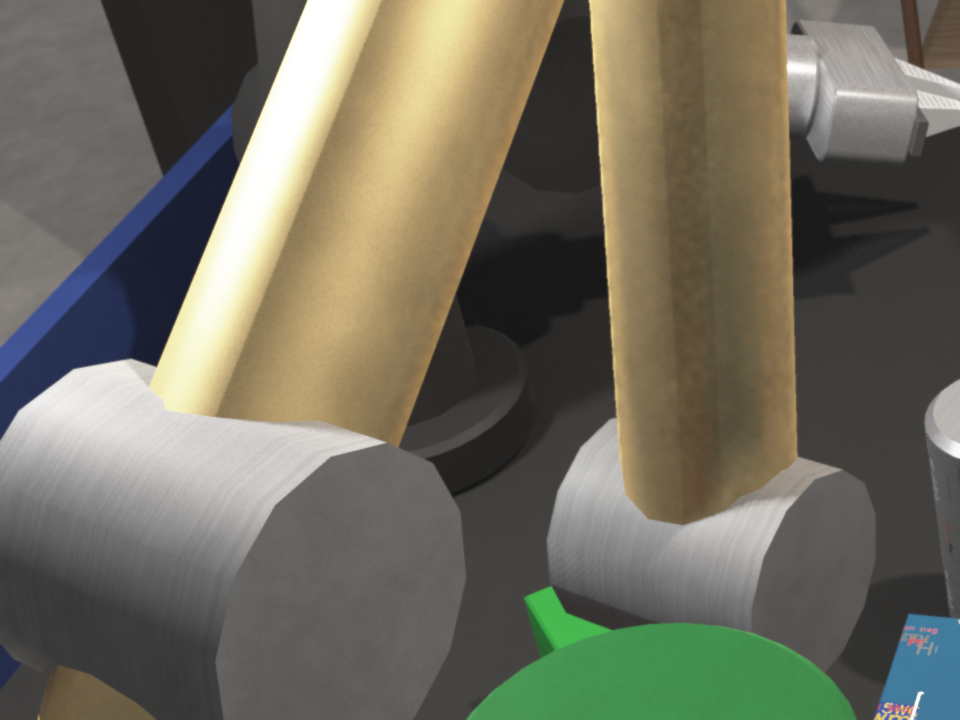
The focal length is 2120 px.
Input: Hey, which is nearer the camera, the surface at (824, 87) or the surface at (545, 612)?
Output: The surface at (545, 612), it seems.
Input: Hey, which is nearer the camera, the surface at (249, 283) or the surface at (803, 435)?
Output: The surface at (249, 283), it seems.
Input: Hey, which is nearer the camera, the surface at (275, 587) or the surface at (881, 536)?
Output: The surface at (275, 587), it seems.
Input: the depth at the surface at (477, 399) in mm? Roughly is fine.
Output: About 1156 mm.
